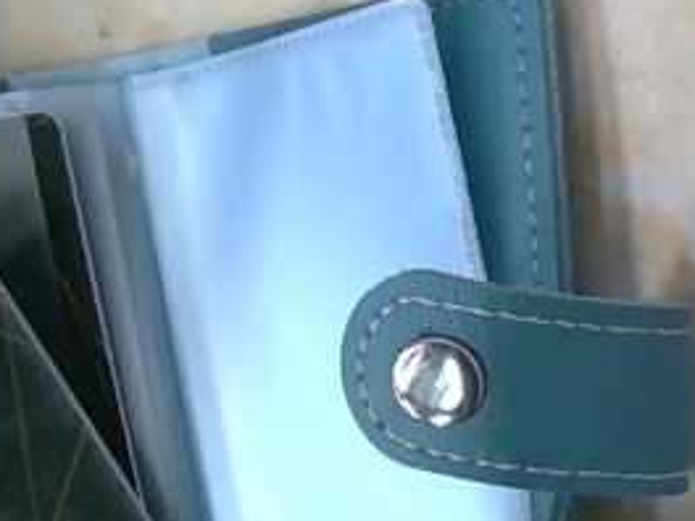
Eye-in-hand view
the surface at (x=625, y=172) further from lens than the surface at (x=169, y=106)
(yes/no)
Answer:
no
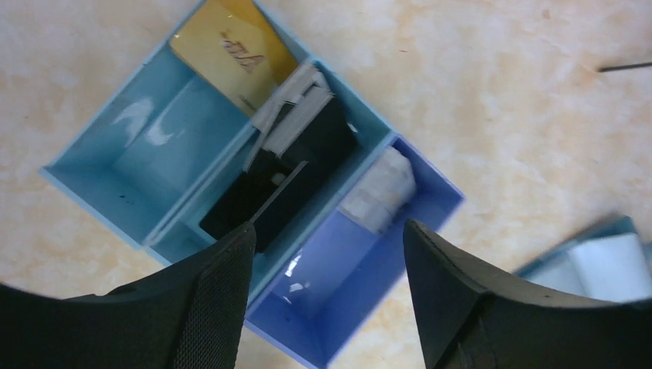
the surface at (x=360, y=211) further from lens than the surface at (x=104, y=256)
(yes/no)
Answer:
no
